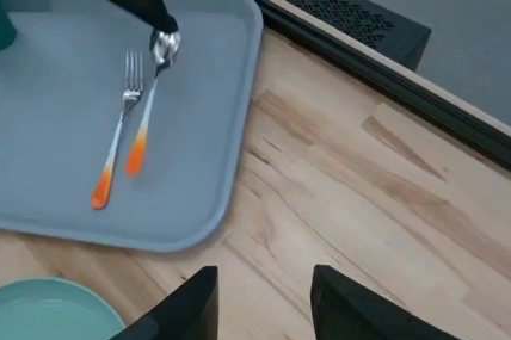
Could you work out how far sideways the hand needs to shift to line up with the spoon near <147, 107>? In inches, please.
4.5 in to the left
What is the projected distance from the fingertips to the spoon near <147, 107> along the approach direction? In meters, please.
approx. 0.406 m
